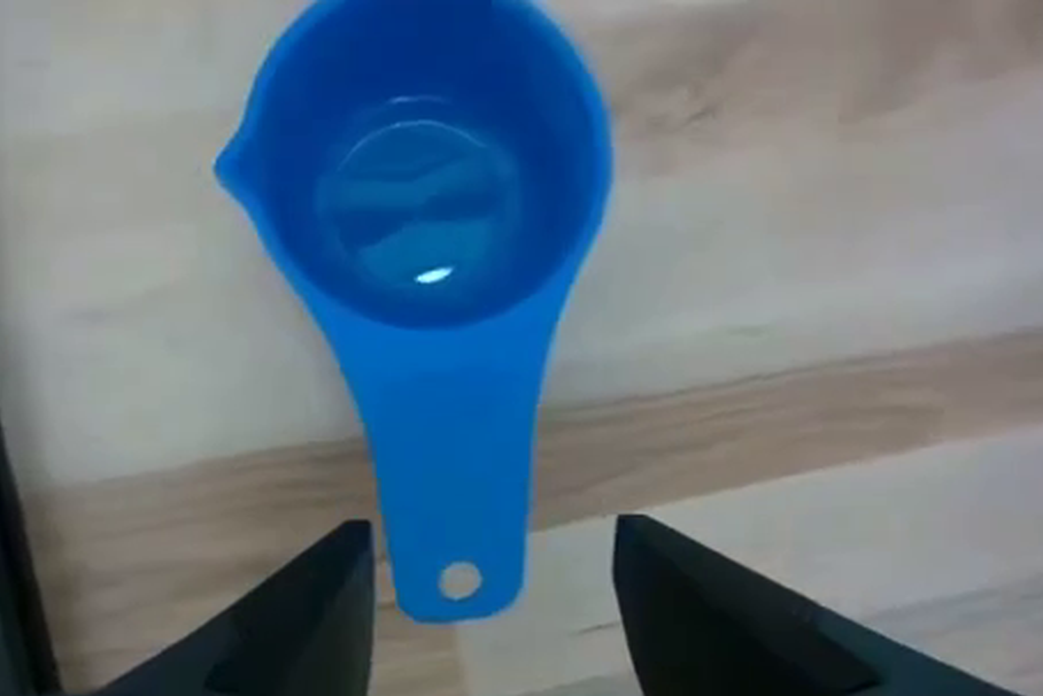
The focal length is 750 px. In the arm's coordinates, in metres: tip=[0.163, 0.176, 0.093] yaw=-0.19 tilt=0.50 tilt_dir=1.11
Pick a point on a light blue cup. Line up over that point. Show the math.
Light blue cup: pixel (414, 168)
Spot straight below the gripper: (436, 543)
Error right in the picture ≈ -0.003 m
Error up in the picture ≈ 0.094 m
Picture right, in the arm's axes = (cos(yaw), sin(yaw)) = (cos(-0.19), sin(-0.19)) = (0.982, -0.189)
Picture up, in the arm's axes = (-sin(yaw), cos(yaw)) = (0.189, 0.982)
Move = error right · picture right + error up · picture up = -0.003 · (0.982, -0.189) + 0.094 · (0.189, 0.982) = (0.015, 0.093) m
Goal = tip + move = (0.163, 0.176) + (0.015, 0.093) = (0.178, 0.269) m
Distance to move = √(0.015² + 0.093²) = 0.094 m
Lined up before the move (within 0.02 m)? 0.094 ≥ 0.02, so no
